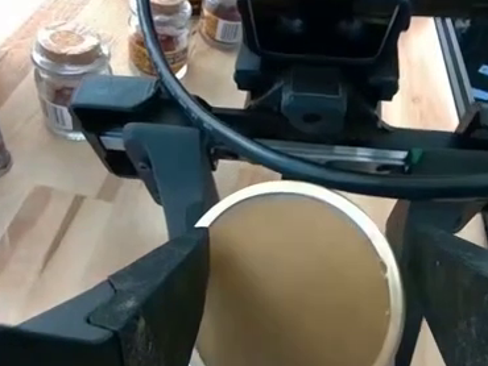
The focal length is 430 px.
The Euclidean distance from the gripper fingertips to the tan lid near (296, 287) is 0.4 inches.
